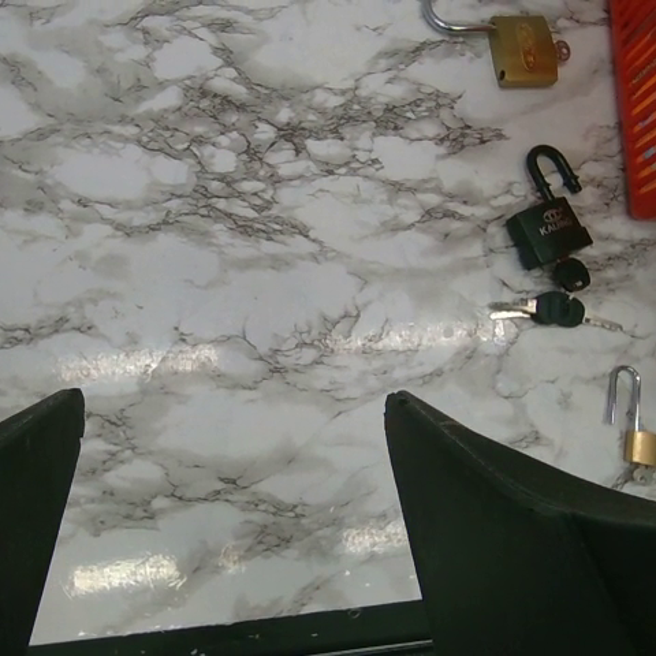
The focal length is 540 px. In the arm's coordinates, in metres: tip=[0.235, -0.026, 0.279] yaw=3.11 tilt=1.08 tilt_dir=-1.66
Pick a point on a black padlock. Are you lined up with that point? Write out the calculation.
Black padlock: at (550, 230)
Spot straight below the gripper: (207, 427)
Offset right in the picture ≈ 0.275 m
Offset up in the picture ≈ 0.159 m
Picture right, in the arm's axes = (cos(yaw), sin(yaw)) = (cos(3.11), sin(3.11)) = (-1.000, 0.032)
Picture up, in the arm's axes = (-sin(yaw), cos(yaw)) = (-0.032, -1.000)
Move = offset right · picture right + offset up · picture up = 0.275 · (-1.000, 0.032) + 0.159 · (-0.032, -1.000) = (-0.280, -0.150) m
Target = tip + move = (0.235, -0.026) + (-0.280, -0.150) = (-0.045, -0.176) m
Length of the move = √((-0.280)² + (-0.150)²) = 0.318 m
Lined up (within 0.02 m)? 0.318 ≥ 0.02, so no
